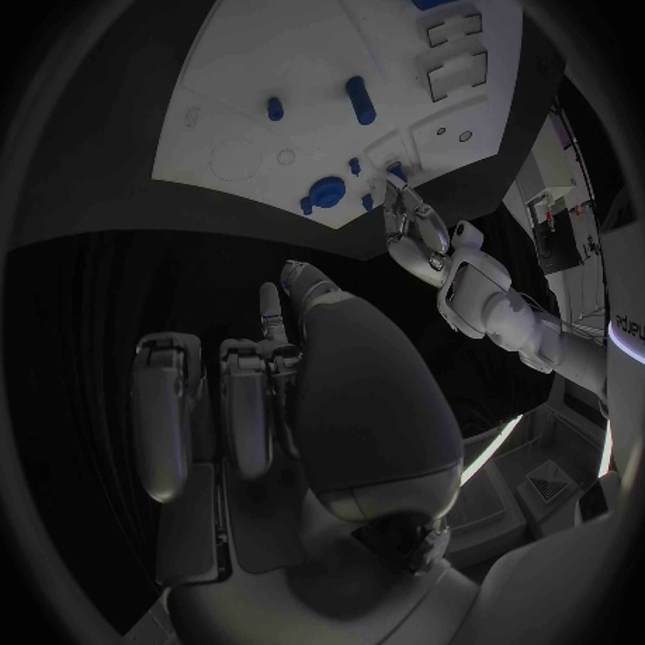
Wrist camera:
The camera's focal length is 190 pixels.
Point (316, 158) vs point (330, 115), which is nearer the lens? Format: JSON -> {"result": "point (330, 115)"}
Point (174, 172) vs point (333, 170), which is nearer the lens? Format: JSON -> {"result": "point (174, 172)"}
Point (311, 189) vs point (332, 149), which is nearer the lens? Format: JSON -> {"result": "point (332, 149)"}
